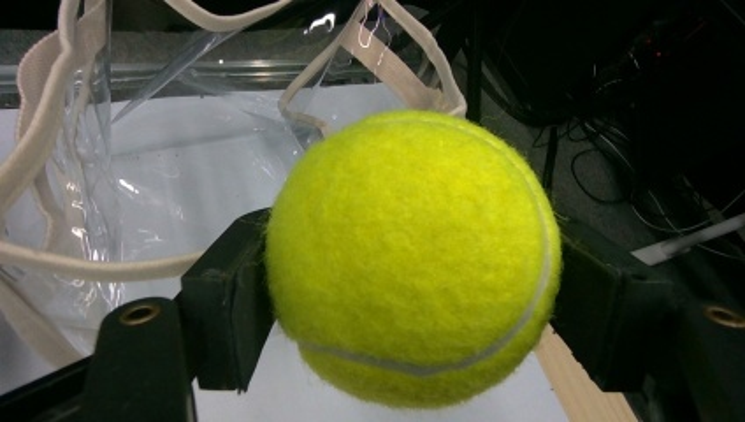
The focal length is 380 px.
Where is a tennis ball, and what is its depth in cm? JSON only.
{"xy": [412, 257], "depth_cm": 6.8}
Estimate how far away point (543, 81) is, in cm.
148.8
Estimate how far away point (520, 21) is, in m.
1.439
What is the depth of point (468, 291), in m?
0.068
